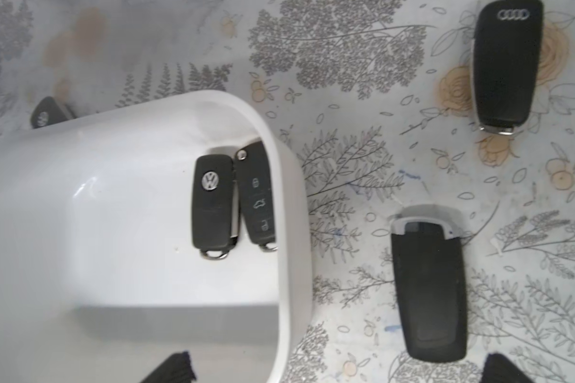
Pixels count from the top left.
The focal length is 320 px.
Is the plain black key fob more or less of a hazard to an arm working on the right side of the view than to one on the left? more
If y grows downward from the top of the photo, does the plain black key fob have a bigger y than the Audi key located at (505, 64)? yes
